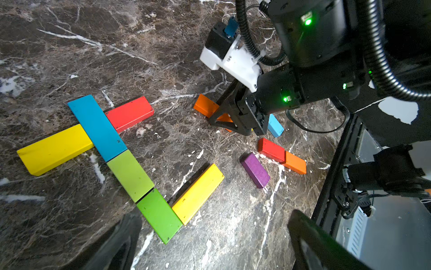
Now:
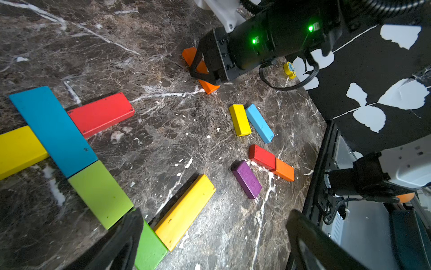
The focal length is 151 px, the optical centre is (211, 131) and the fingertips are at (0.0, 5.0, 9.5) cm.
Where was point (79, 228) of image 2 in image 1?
[115, 201]
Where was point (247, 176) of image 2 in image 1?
[255, 167]
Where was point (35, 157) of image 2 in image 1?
[84, 146]
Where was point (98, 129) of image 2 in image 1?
[127, 125]
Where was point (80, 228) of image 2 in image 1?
[116, 201]
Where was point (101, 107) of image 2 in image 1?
[128, 108]
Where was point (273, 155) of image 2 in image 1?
[282, 149]
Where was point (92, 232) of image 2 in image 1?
[124, 205]
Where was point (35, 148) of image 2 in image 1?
[85, 140]
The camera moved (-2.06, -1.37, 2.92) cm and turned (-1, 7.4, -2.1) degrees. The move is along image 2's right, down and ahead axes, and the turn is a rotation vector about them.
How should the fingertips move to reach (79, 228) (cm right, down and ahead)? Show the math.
Same point in image 1: (115, 201)
Lens distortion: small
With the camera's turn undone = (115, 201) rotated by (1, -7.4, 2.1) degrees = (83, 200)
Shift in y = 200 - 228 = -28 px
Pixels from centre = 200 - 131 = 69 px
Depth = (focal length · move down - pixels from centre · move ahead) / shift = (151 · (-1.37) - 69 · 2.92) / (-28) = (-206.87 - 201.48) / (-28) = -408.35 / (-28) = 14.6 cm
Right of the camera ≈ -12.8 cm
Down from the camera ≈ 8.8 cm
From the fingertips = (right, down, depth) - fingertips = (-12.8, 8.8, 14.6) - (0.0, 5.0, 9.5) = (-12.8, 3.8, 5.1) cm
Between the fingers? no
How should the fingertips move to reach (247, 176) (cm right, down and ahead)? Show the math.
Same point in image 1: (255, 167)
Lens distortion: small
With the camera's turn undone = (255, 167) rotated by (1, -7.4, 2.1) degrees = (233, 164)
Shift in x = 233 - 247 = -14 px
Pixels from centre = 233 - 211 = 22 px
Depth = (focal length · move right - pixels from centre · move ahead) / shift = (151 · (-2.06) - 22 · 2.92) / (-14) = (-311.06 - 64.24) / (-14) = -375.3 / (-14) = 26.8 cm
Right of the camera ≈ 6.3 cm
Down from the camera ≈ 7.6 cm
From the fingertips = (right, down, depth) - fingertips = (6.3, 7.6, 26.8) - (0.0, 5.0, 9.5) = (6.3, 2.6, 17.3) cm
Between the fingers? no
